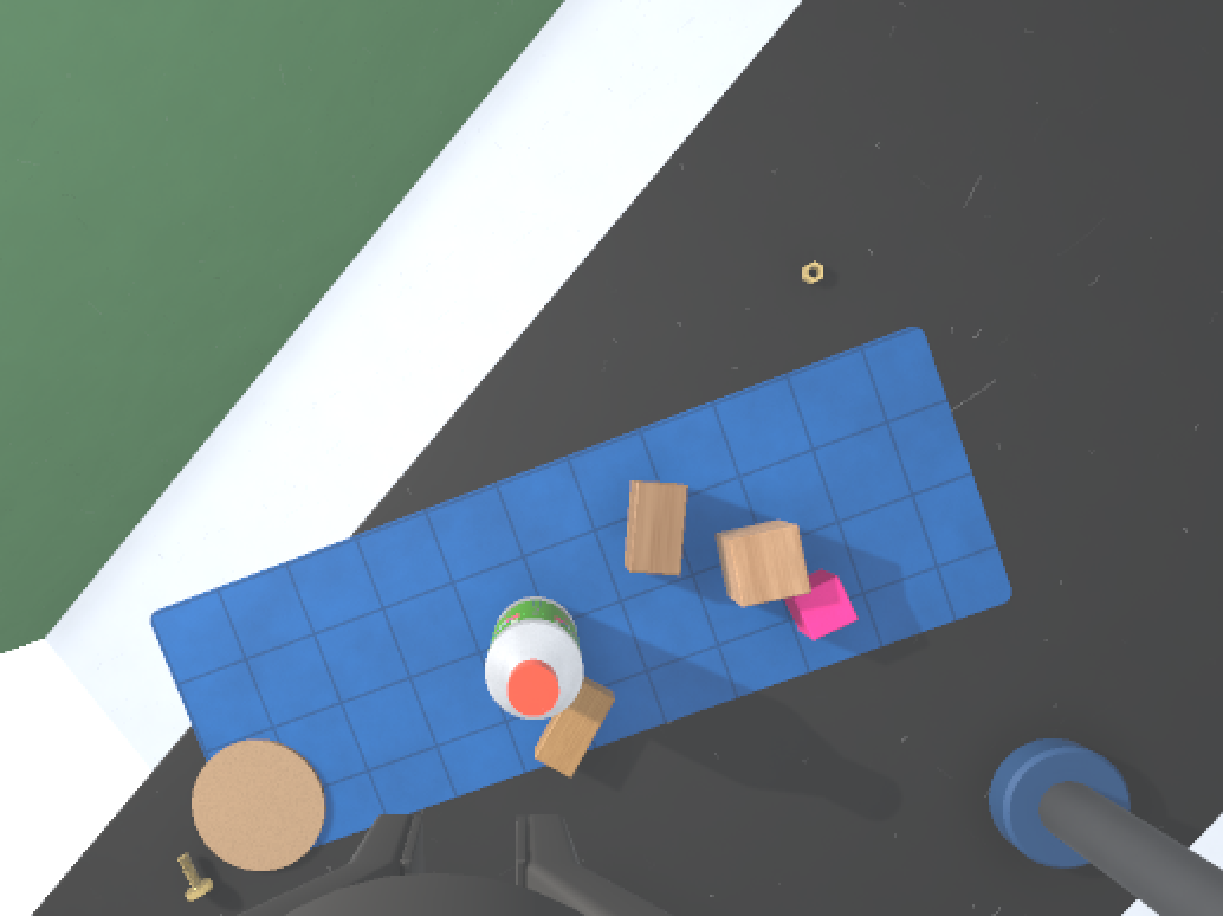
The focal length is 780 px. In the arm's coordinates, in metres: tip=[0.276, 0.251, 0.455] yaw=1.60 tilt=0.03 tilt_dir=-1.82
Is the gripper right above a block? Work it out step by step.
Block: pixel (656, 529)
Spot straight below the gripper: (524, 565)
Offset right in the picture ≈ 0.091 m
Offset up in the picture ≈ 0.031 m
Picture right, in the arm's axes = (cos(yaw), sin(yaw)) = (cos(1.60), sin(1.60)) = (-0.029, 1.000)
Picture up, in the arm's axes = (-sin(yaw), cos(yaw)) = (-1.000, -0.029)
Move = offset right × picture right + offset up × picture up = 0.091 × (-0.029, 1.000) + 0.031 × (-1.000, -0.029) = (-0.034, 0.090) m
New position = tip + move = (0.276, 0.251) + (-0.034, 0.090) = (0.242, 0.341) m
Length of the move = √((-0.034)² + 0.090²) = 0.096 m
Lined up (within 0.02 m)? 0.096 ≥ 0.02, so no
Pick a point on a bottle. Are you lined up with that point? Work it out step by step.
Bottle: pixel (533, 659)
Spot straight below the gripper: (524, 565)
Offset right in the picture ≈ 0.009 m
Offset up in the picture ≈ -0.039 m
Picture right, in the arm's axes = (cos(yaw), sin(yaw)) = (cos(1.60), sin(1.60)) = (-0.029, 1.000)
Picture up, in the arm's axes = (-sin(yaw), cos(yaw)) = (-1.000, -0.029)
Move = offset right × picture right + offset up × picture up = 0.009 × (-0.029, 1.000) + (-0.039) × (-1.000, -0.029) = (0.039, 0.010) m
New position = tip + move = (0.276, 0.251) + (0.039, 0.010) = (0.315, 0.261) m
Length of the move = √(0.039² + 0.010²) = 0.040 m
Lined up (within 0.02 m)? 0.040 ≥ 0.02, so no
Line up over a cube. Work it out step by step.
Cube: pixel (822, 607)
Spot straight below the gripper: (524, 565)
Offset right in the picture ≈ 0.206 m
Offset up in the picture ≈ -0.023 m
Picture right, in the arm's axes = (cos(yaw), sin(yaw)) = (cos(1.60), sin(1.60)) = (-0.029, 1.000)
Picture up, in the arm's axes = (-sin(yaw), cos(yaw)) = (-1.000, -0.029)
Move = offset right × picture right + offset up × picture up = 0.206 × (-0.029, 1.000) + (-0.023) × (-1.000, -0.029) = (0.017, 0.207) m
New position = tip + move = (0.276, 0.251) + (0.017, 0.207) = (0.293, 0.458) m
Length of the move = √(0.017² + 0.207²) = 0.208 m
Lined up to begin with (within 0.02 m)? 0.208 ≥ 0.02, so no
